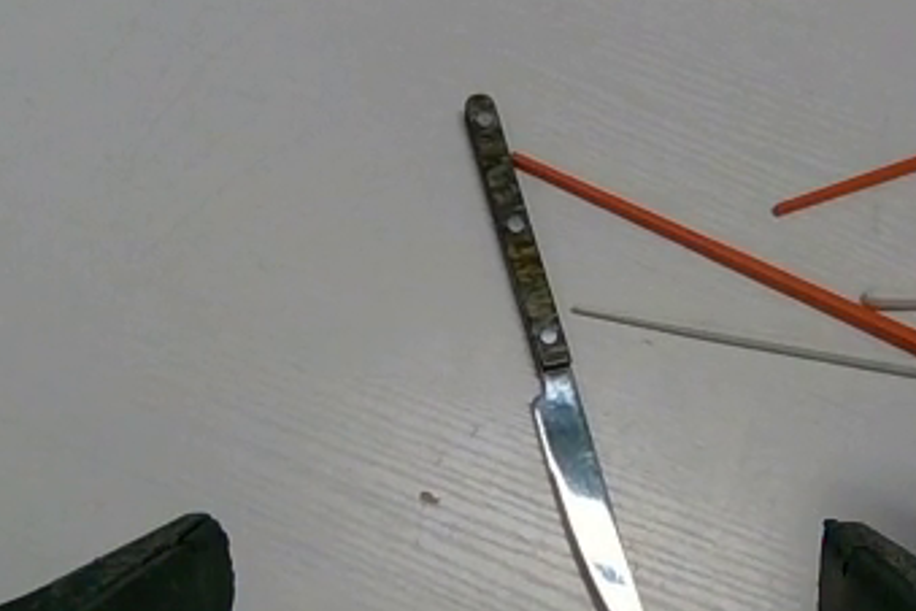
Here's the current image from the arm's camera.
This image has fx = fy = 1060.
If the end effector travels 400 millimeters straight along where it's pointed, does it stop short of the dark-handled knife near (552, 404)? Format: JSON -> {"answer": false}
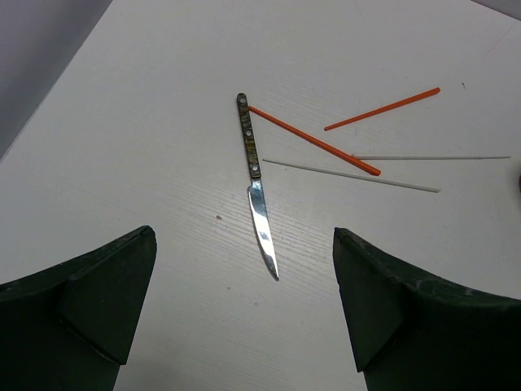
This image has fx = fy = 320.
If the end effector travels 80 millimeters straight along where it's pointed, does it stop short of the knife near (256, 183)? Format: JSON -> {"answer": true}
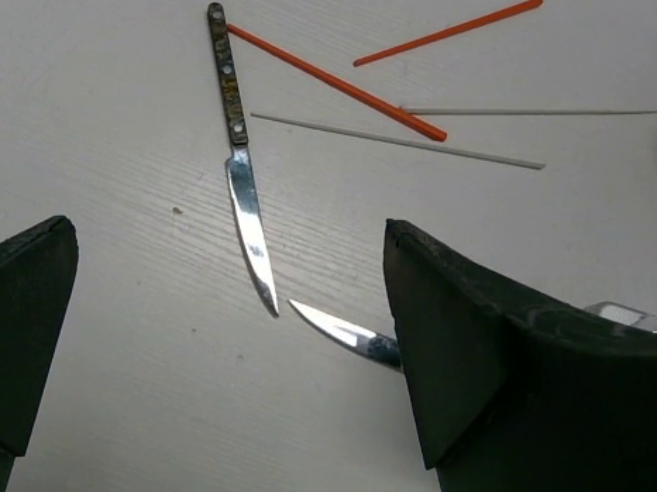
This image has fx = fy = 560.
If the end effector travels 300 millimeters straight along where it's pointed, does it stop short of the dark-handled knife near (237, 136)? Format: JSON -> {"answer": false}
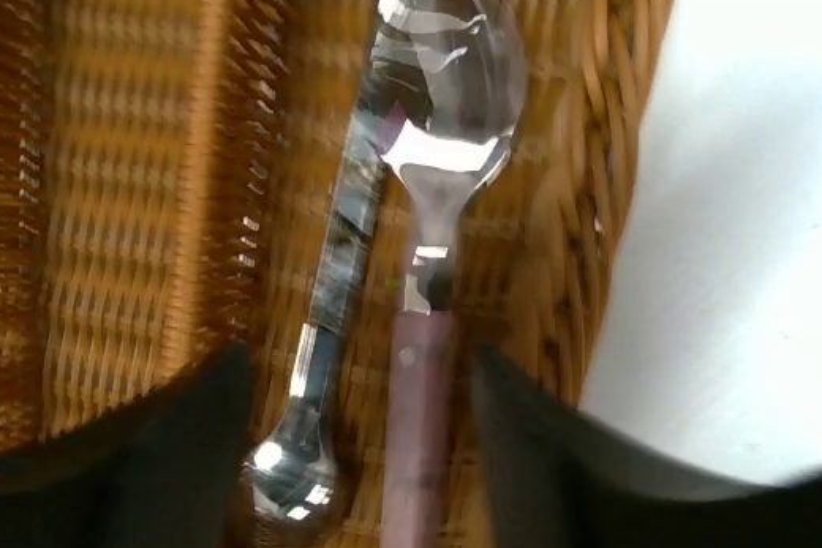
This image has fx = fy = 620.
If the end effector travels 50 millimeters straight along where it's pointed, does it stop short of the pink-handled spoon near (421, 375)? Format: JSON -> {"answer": false}
